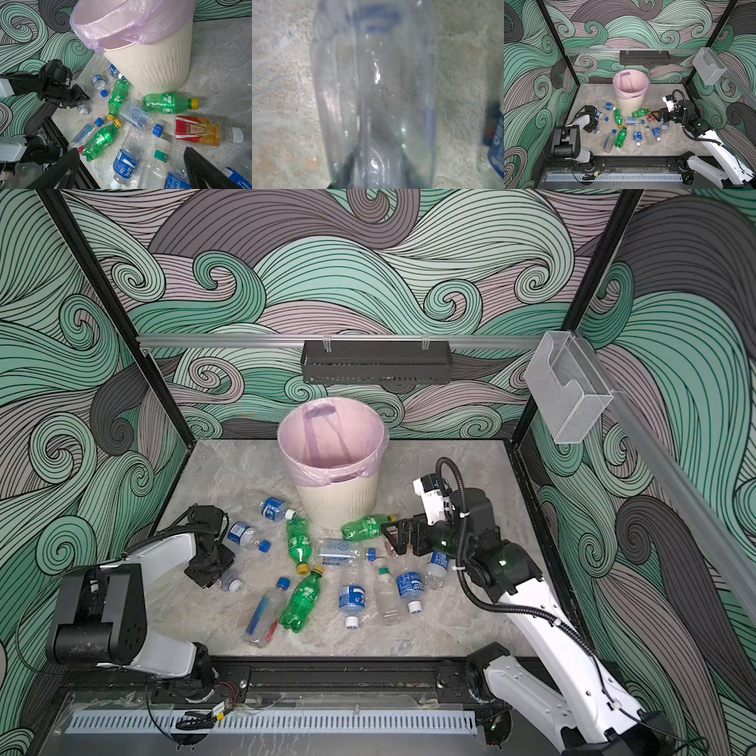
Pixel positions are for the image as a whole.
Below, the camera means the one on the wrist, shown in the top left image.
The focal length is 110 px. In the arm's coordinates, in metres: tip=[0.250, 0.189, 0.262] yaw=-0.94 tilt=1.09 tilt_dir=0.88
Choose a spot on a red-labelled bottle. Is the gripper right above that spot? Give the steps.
Red-labelled bottle: pixel (199, 130)
Where the gripper would land: (170, 160)
Error right in the image ≈ 0.084 m
Error up in the image ≈ 0.052 m
Image right, in the arm's axes = (cos(yaw), sin(yaw)) = (cos(-0.94), sin(-0.94)) = (0.590, -0.808)
Image up, in the arm's axes = (-sin(yaw), cos(yaw)) = (0.808, 0.590)
Move = error right × image right + error up × image up = 0.084 × (0.590, -0.808) + 0.052 × (0.808, 0.590) = (0.092, -0.037) m
Target = tip + move = (0.250, 0.189) + (0.092, -0.037) = (0.342, 0.152) m
Length of the move = √(0.092² + (-0.037)²) = 0.099 m
Lined up (within 0.02 m)? 0.099 ≥ 0.02, so no
